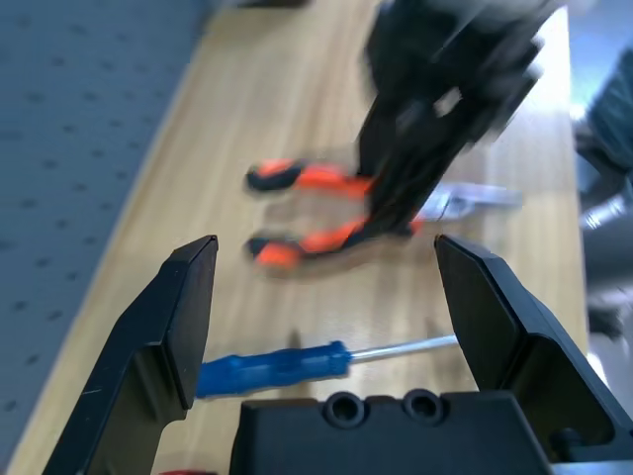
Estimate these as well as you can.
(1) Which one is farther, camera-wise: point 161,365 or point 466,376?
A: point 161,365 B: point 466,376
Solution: B
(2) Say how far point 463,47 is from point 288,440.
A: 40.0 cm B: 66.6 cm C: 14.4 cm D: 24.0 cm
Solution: C
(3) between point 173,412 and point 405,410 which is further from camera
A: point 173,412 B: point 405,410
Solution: A
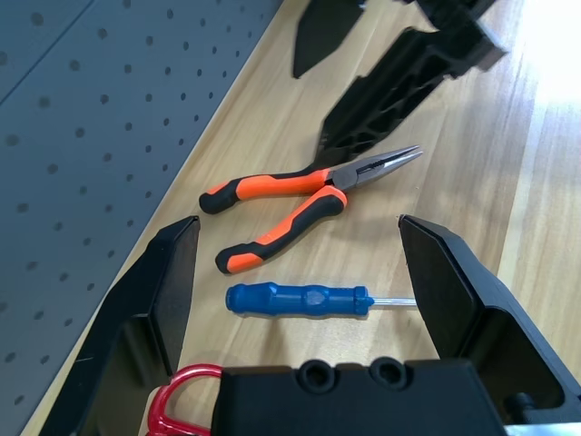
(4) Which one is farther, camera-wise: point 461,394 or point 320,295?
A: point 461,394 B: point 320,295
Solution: B
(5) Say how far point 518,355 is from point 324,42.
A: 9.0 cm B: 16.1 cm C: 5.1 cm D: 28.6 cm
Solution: B
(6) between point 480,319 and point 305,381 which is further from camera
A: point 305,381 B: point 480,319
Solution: B
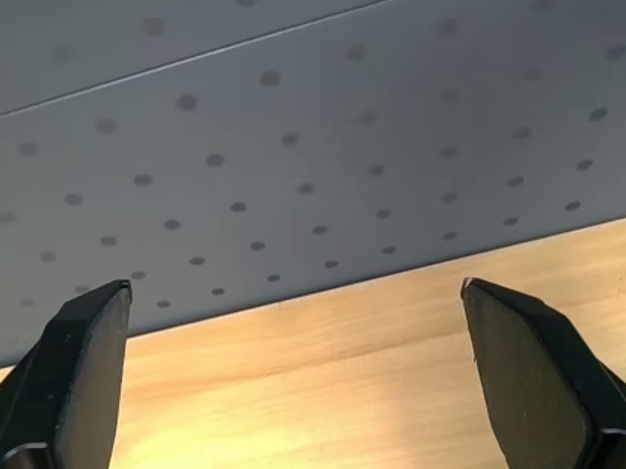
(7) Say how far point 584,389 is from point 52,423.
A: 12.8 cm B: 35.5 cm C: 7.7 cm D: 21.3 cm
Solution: C
